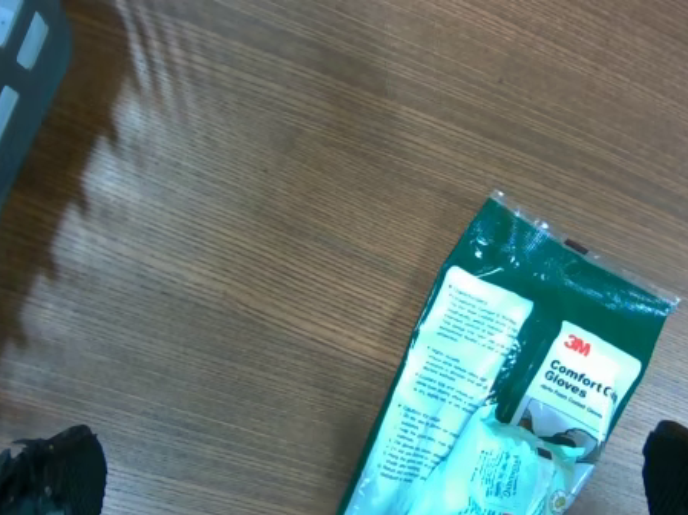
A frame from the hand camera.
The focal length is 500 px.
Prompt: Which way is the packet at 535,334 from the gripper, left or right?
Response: right

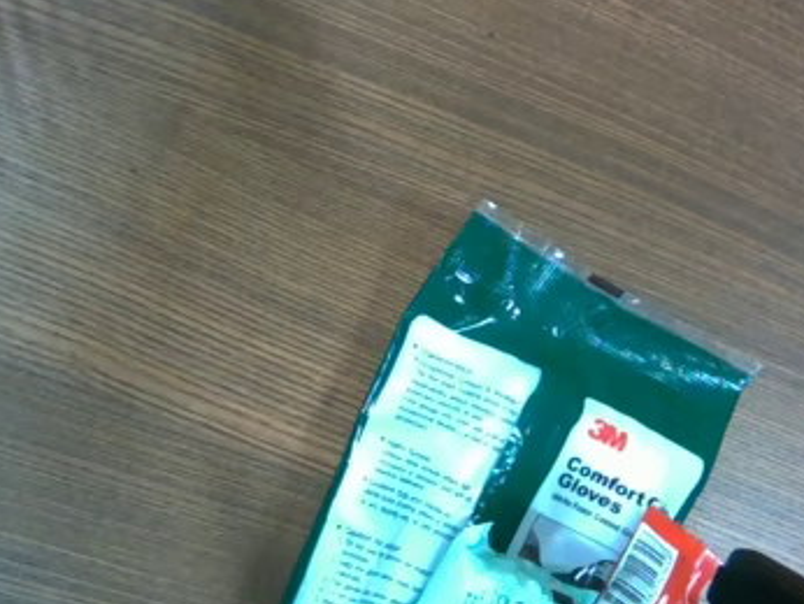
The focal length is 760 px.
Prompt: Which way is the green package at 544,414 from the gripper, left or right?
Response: right

